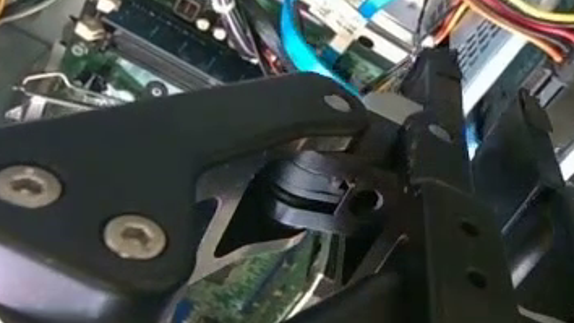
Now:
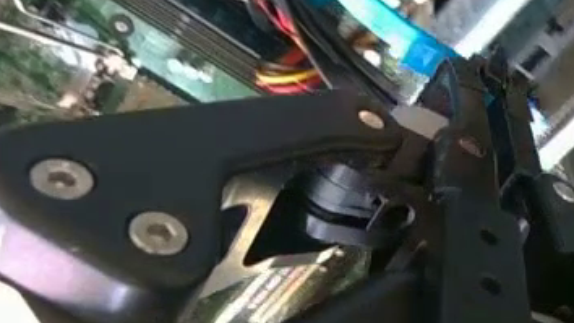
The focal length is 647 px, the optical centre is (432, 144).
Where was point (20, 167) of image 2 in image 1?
on the gripper
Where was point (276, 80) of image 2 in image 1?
hidden
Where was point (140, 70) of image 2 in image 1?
hidden
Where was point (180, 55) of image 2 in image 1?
hidden
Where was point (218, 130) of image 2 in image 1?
on the gripper
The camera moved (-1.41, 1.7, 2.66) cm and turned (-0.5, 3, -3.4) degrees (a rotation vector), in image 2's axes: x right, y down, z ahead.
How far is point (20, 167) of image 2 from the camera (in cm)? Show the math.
In image 1: it moves with the camera, so can't triangulate
Depth ≈ 6.9 cm
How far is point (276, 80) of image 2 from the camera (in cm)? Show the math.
In image 1: hidden, so can't triangulate
Depth ≈ 26.0 cm
